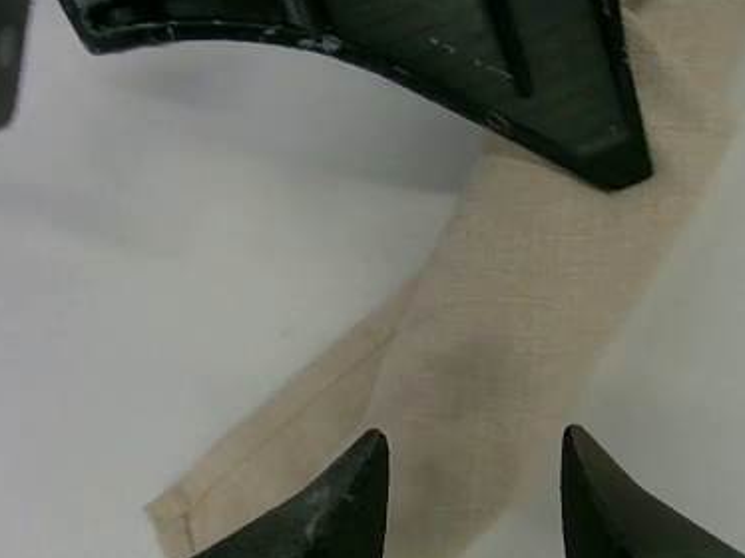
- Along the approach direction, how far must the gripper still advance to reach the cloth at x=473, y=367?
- roughly 4.2 cm
